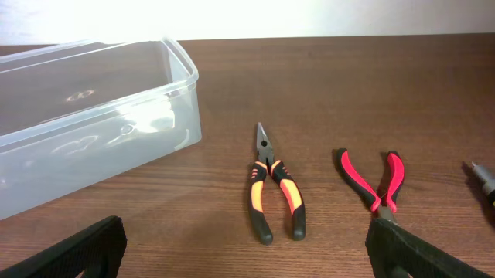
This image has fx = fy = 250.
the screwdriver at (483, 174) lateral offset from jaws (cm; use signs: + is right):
25
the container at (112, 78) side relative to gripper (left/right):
left
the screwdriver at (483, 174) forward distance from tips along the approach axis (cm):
16
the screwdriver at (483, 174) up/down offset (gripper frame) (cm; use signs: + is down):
7
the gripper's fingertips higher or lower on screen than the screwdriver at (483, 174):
lower
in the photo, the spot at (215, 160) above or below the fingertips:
above
